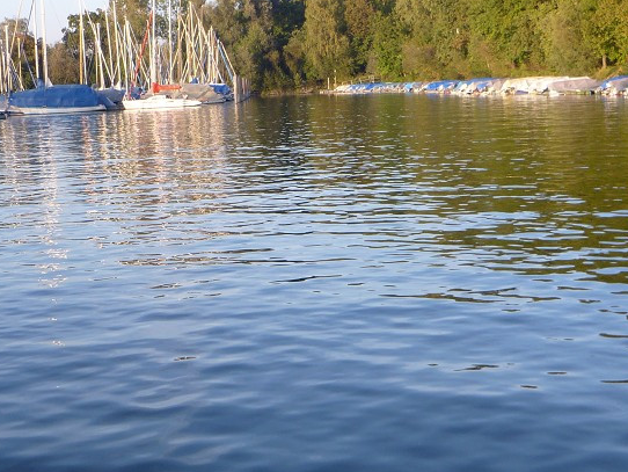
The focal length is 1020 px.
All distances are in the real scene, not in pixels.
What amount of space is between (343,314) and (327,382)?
307 centimetres

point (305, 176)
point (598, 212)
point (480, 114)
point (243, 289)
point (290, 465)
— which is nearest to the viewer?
point (290, 465)

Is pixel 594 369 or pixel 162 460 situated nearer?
pixel 162 460

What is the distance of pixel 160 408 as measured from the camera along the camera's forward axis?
34.3 ft

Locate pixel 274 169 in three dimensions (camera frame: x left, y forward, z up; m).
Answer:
(1.47, 37.28, 2.44)

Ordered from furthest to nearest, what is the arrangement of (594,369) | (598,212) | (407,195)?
(407,195)
(598,212)
(594,369)

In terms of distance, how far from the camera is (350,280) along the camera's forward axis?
16446 millimetres

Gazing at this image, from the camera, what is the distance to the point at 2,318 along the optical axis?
1481 centimetres

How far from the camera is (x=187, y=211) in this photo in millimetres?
26338

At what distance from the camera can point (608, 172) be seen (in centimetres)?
2962

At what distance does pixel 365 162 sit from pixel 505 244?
63.9ft

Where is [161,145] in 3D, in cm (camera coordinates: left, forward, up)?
(822, 5466, 489)

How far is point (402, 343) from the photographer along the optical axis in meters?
12.6

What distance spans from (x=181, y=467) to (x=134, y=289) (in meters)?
8.04

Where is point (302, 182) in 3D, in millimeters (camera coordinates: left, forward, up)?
(345, 32021, 1691)

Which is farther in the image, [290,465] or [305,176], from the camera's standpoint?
[305,176]

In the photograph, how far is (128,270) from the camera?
1821 centimetres

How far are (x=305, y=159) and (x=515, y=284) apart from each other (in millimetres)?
26545

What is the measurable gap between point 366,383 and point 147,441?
2606 millimetres

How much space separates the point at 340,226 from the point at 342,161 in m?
17.2

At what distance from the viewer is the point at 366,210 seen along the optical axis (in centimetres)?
2473

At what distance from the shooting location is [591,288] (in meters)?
15.0
